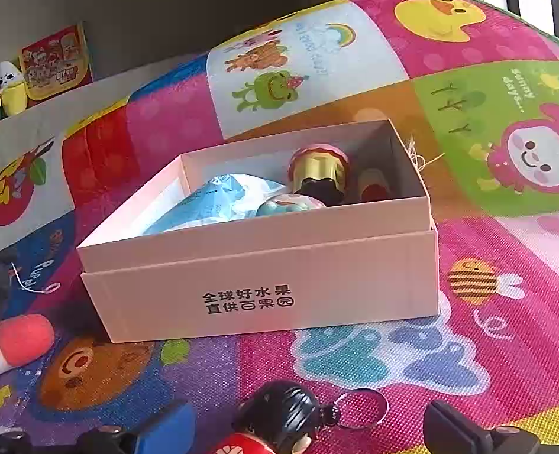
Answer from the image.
Find the depth of pixel (x=100, y=177).
Pixel (x=100, y=177) lies at roughly 0.474 metres from the camera.
Would the pink box near (x=266, y=286) be more than 0.54 metres from the camera in this shot? Return a boolean. If it isn't there, say "None".
false
